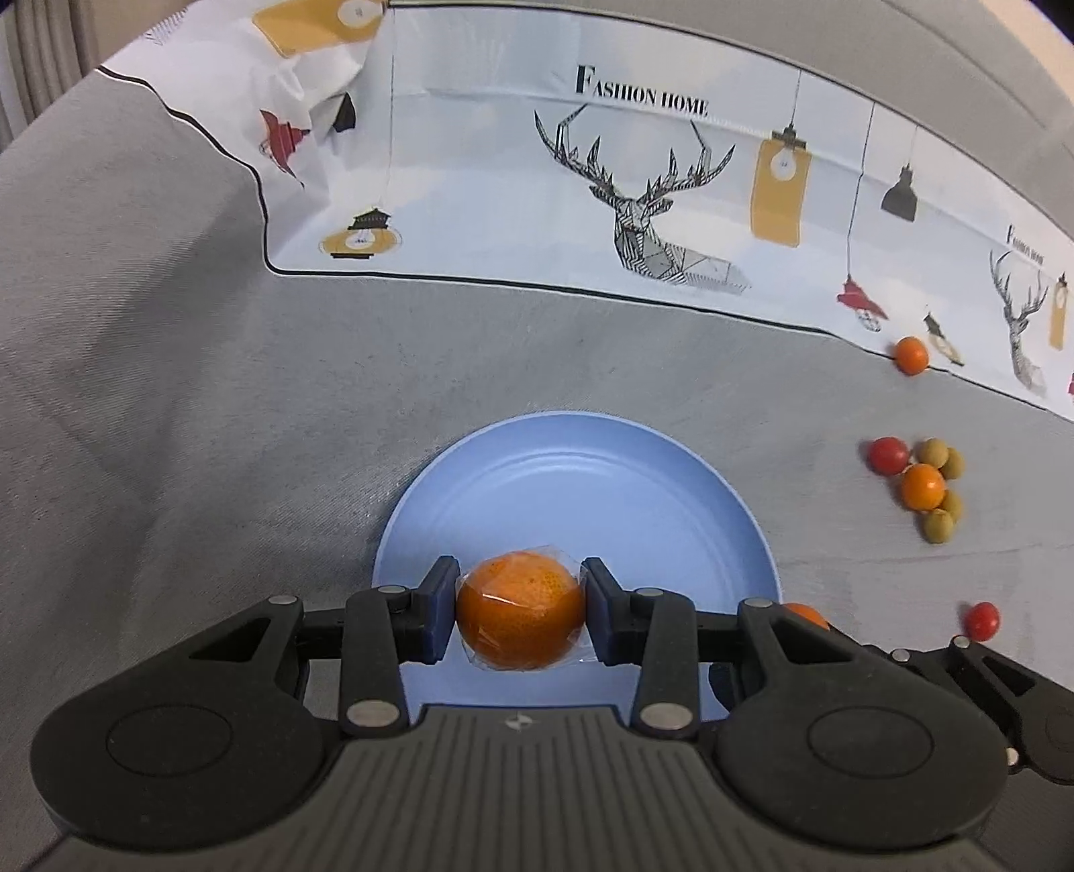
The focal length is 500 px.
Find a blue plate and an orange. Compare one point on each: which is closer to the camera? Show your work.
Blue plate: at (576, 482), depth ≈ 25.7 cm
Orange: at (520, 607), depth ≈ 11.8 cm
Compare the depths: 11.8 < 25.7
Closer: orange
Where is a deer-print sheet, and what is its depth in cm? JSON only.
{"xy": [554, 149], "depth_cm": 39.8}
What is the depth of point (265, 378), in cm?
26.8
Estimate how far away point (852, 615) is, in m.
0.241
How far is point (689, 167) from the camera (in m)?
0.402
